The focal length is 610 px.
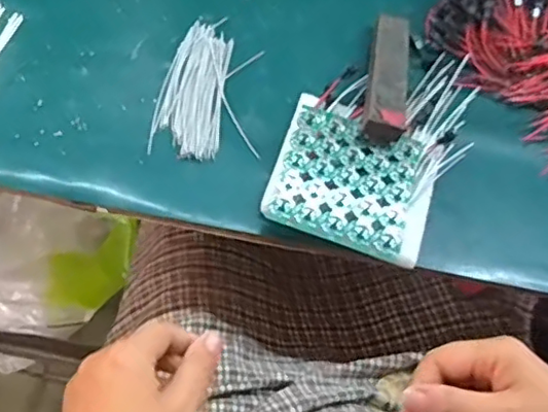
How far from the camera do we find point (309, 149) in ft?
1.75

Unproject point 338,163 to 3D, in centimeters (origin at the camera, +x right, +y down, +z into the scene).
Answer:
(5.1, -3.7, 53.1)

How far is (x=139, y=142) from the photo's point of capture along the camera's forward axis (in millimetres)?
534

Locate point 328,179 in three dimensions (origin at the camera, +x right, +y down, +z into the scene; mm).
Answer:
(42, -22, 521)

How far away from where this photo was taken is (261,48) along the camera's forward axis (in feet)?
2.04

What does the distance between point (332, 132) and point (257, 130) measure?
0.07 m

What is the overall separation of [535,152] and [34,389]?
0.90 m

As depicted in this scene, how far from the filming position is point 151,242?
0.62m

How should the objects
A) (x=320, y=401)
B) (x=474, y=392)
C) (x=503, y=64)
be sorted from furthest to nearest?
(x=503, y=64), (x=320, y=401), (x=474, y=392)

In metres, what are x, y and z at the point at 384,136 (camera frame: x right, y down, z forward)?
(0.090, -0.060, 0.545)

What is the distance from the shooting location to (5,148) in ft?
1.66

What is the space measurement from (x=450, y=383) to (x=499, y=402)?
3.3 cm

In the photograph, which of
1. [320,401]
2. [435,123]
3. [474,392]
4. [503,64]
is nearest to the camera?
[474,392]

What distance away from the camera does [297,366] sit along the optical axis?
57.7 centimetres

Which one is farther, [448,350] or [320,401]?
[320,401]

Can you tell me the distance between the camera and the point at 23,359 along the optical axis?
1.05 metres

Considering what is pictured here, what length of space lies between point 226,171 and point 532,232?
0.891 feet

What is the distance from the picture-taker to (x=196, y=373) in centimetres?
37.3

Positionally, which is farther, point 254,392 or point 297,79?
point 297,79

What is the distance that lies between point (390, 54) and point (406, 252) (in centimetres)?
20.8

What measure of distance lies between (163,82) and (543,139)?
1.196ft

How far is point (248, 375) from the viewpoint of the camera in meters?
0.55
